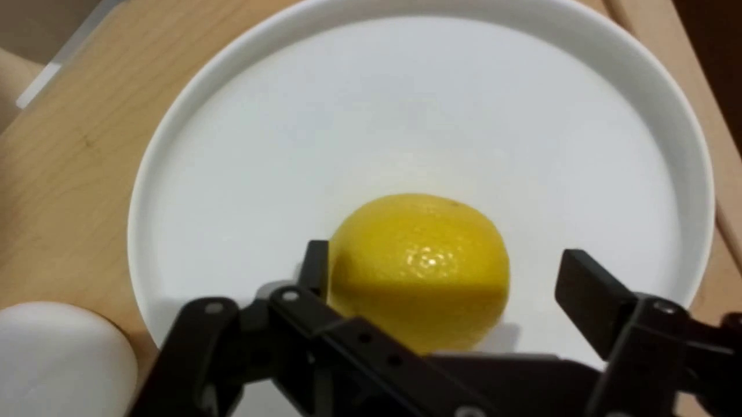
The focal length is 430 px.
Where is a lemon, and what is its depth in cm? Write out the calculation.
Location: (418, 260)
Edge pixels: (339, 225), (503, 311)
Apparent span = √((503 - 339)² + (311 - 225)²) = 185 px
Real span ≈ 7.2 cm
Depth = focal length × real span / apparent span = 430 × 7.2 / 185 = 16.7 cm
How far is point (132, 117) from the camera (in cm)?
18.3
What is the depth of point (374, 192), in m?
0.20
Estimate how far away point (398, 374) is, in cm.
8.1
